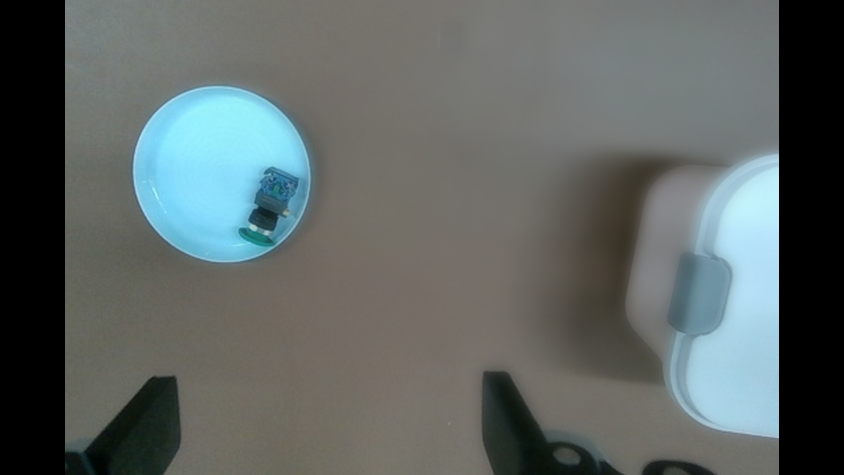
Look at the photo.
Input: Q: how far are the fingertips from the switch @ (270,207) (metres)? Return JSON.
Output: {"result_m": 0.370}
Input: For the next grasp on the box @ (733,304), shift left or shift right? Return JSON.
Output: {"result": "right"}
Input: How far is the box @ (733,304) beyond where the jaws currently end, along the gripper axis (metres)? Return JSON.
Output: {"result_m": 0.239}
